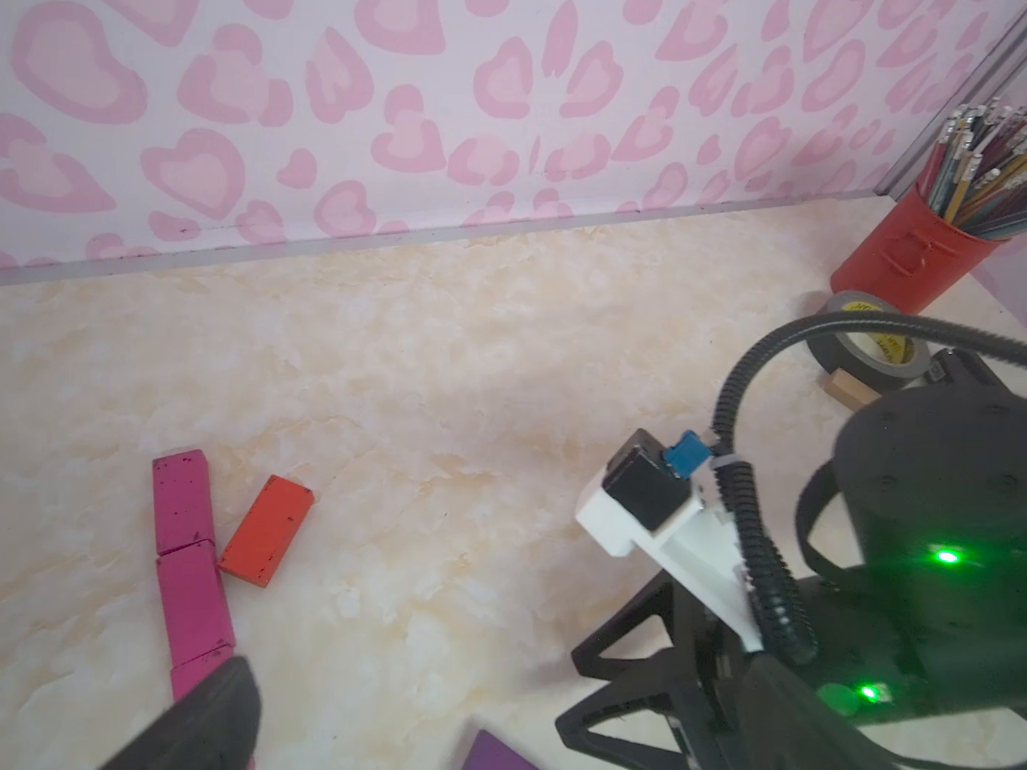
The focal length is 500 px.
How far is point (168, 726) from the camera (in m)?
0.08
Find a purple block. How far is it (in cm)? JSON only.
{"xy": [191, 590], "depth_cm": 28.5}
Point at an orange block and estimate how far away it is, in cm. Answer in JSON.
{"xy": [270, 525], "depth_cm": 31.2}
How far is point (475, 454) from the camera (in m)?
0.38
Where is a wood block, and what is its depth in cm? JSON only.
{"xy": [181, 472], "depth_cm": 31.9}
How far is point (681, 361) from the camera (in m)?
0.47
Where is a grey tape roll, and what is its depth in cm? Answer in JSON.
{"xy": [885, 368], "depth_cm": 46.3}
